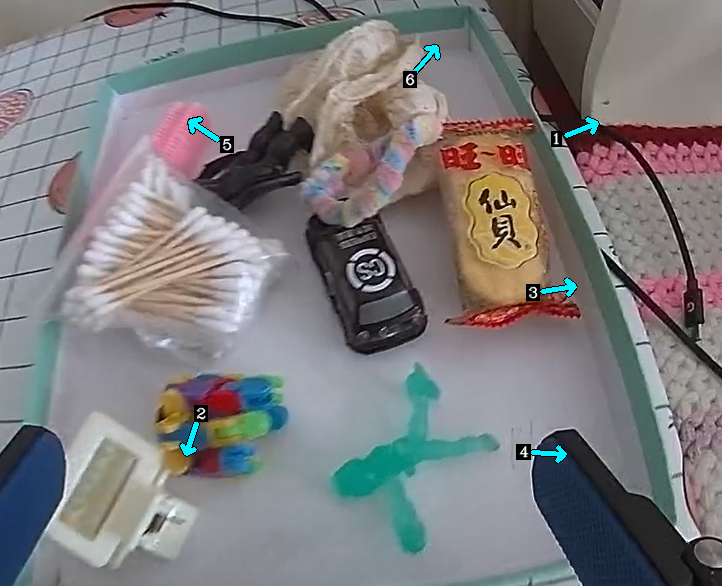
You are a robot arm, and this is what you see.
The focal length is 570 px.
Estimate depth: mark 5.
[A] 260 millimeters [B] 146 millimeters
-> A
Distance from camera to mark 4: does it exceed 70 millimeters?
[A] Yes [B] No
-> A
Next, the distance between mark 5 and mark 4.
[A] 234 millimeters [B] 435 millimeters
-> A
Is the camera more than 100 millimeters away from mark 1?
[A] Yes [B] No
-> A
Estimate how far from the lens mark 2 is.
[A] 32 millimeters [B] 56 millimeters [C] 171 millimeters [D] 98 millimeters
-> C
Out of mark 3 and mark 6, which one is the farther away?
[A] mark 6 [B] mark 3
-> A
